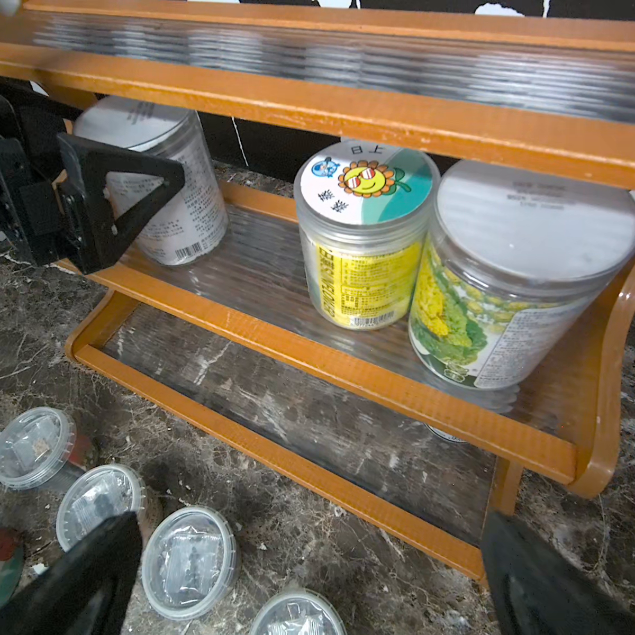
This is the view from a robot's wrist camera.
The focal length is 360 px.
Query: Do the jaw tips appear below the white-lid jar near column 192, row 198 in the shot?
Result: Yes.
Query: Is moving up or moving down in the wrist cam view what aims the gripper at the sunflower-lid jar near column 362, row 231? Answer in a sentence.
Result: I'd say up.
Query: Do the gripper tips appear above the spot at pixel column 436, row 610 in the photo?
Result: Yes.
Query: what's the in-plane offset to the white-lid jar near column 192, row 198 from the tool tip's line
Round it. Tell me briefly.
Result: 0.09 m left and 0.05 m up.
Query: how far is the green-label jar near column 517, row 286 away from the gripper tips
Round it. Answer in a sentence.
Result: It measures 0.12 m.
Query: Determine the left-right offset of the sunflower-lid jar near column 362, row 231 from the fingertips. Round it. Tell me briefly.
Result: 0.03 m right, roughly.
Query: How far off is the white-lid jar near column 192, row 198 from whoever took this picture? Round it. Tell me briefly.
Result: Around 0.28 m.
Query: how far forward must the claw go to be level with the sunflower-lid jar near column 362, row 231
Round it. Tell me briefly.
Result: Close to 0.12 m.
